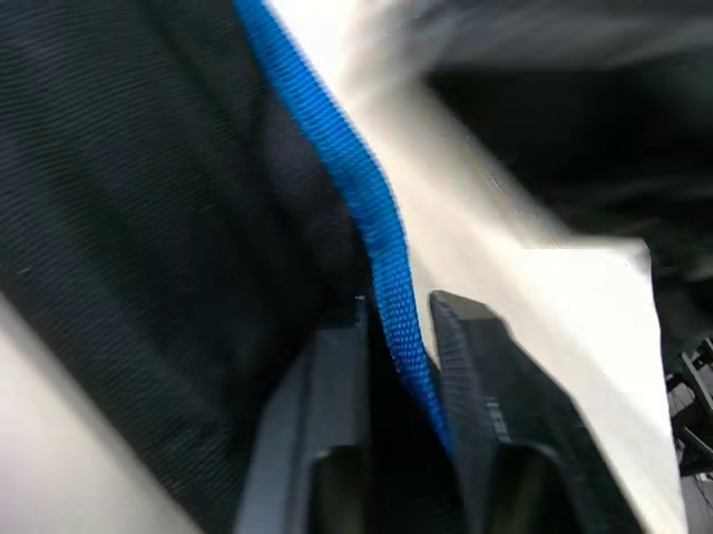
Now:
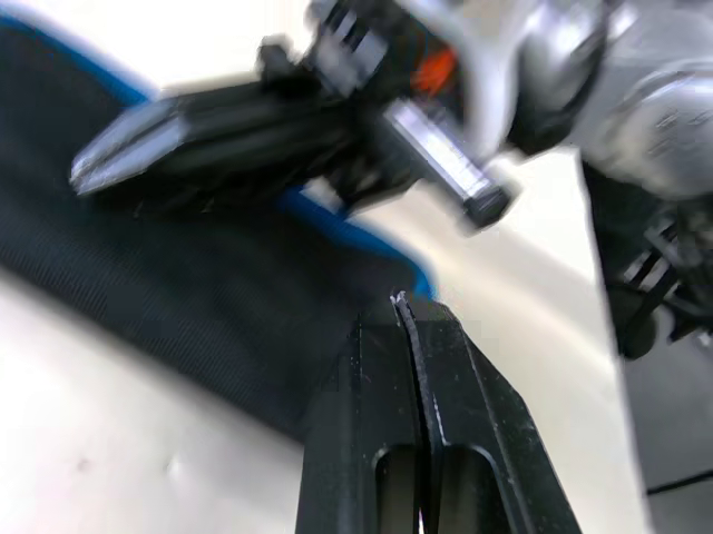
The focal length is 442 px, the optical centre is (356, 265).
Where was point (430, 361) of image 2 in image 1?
on the gripper
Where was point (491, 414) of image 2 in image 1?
on the gripper
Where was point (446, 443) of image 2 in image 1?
on the gripper
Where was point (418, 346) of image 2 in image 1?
on the gripper
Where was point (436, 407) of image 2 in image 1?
on the gripper
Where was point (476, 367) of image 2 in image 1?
on the gripper
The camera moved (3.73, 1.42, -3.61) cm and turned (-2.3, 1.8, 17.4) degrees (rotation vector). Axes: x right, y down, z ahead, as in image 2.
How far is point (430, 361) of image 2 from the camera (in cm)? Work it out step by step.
In image 1: it moves with the camera, so can't triangulate
Estimated depth ≈ 6.7 cm
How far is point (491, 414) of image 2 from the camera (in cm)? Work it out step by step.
In image 1: it moves with the camera, so can't triangulate
Estimated depth ≈ 6.1 cm
